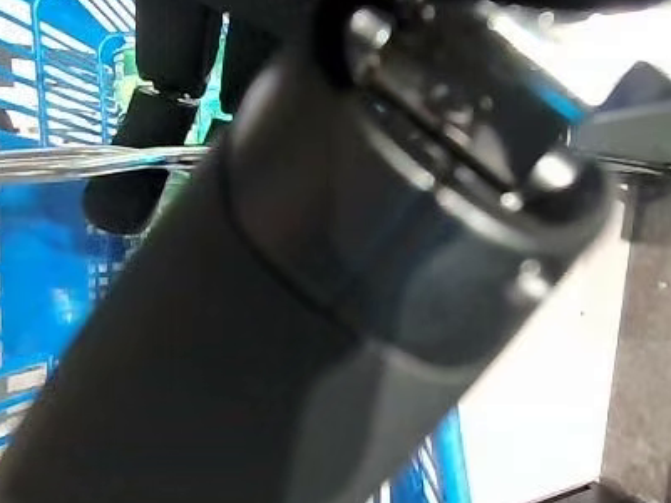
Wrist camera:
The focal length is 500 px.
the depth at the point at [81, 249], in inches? It's about 13.3 inches away.
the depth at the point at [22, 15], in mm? The point at [22, 15] sits about 313 millimeters away.
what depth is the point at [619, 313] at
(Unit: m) About 0.877 meters from the camera.
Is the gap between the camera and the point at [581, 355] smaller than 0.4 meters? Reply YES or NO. NO
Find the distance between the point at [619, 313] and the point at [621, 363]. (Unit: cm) Around 8.8 centimeters.
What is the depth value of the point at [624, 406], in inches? Around 34.6 inches.
